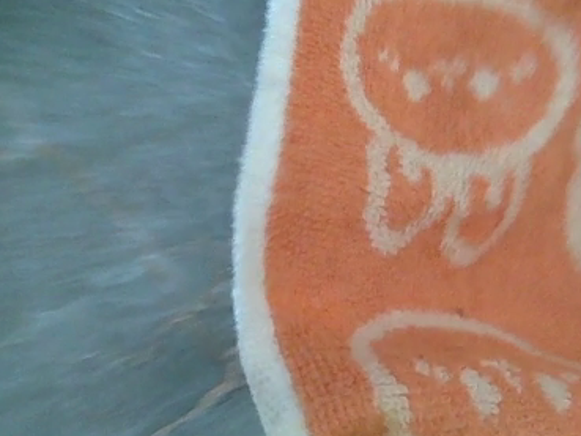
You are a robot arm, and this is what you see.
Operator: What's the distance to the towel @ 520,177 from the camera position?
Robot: Depth: 13.3 cm.
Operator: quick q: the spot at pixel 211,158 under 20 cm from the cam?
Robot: yes
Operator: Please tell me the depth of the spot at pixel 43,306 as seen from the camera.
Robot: It's 13.7 cm away.
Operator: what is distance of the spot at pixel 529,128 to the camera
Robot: Close to 13.4 cm.
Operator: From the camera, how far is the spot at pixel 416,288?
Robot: It's roughly 12.6 cm from the lens.
